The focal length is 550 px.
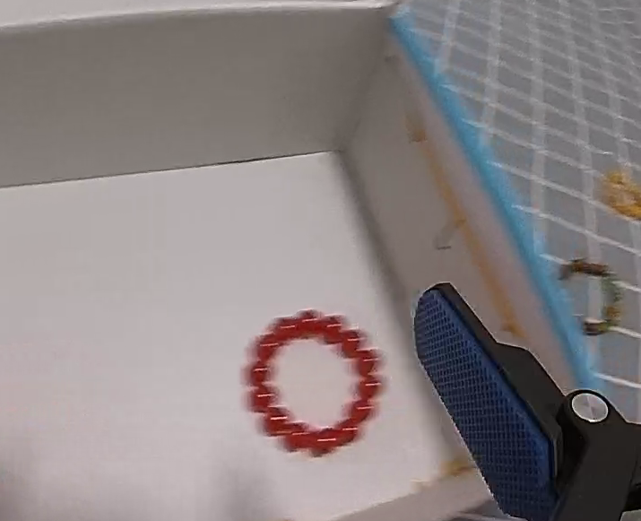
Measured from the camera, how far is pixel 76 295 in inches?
10.81

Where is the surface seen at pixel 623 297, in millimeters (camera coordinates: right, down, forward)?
(224, 37, 363)

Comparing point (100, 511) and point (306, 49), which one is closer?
point (100, 511)

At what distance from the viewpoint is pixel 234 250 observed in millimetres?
314

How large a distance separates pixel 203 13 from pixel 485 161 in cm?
14.7

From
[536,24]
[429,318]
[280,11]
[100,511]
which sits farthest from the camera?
[536,24]

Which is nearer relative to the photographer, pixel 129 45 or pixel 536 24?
pixel 129 45

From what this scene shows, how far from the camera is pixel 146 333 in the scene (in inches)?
10.89

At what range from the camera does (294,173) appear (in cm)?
35.1

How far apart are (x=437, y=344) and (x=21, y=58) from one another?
22.4cm

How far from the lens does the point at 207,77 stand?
0.891ft

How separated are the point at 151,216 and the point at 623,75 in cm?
55.6

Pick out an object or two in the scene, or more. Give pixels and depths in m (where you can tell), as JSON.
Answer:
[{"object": "red bead bracelet", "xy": [313, 396]}, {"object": "white box", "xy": [89, 87], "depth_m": 0.249}]

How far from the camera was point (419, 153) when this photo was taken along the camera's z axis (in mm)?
279

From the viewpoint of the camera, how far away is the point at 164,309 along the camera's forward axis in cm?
28.5

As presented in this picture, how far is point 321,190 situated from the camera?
349 millimetres

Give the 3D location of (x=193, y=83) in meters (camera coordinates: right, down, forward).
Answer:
(-0.066, -0.092, 0.272)

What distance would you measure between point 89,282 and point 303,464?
0.149 metres
